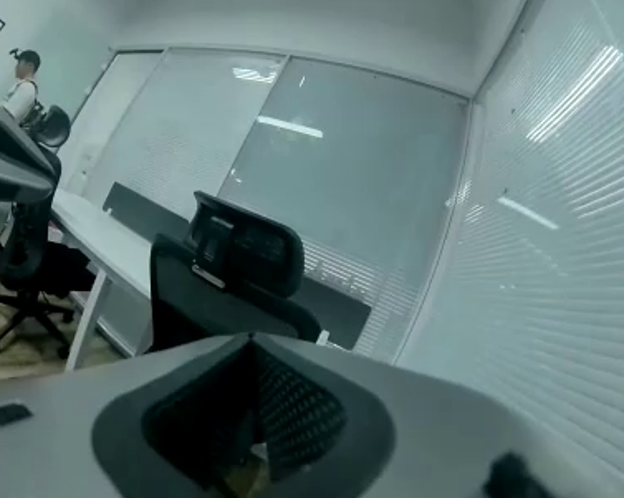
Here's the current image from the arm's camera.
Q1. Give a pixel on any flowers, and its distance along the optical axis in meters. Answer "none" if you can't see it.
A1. none

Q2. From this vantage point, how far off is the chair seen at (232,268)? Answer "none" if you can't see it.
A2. 0.55 metres.

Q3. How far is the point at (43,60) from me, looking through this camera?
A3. 1.13 metres.

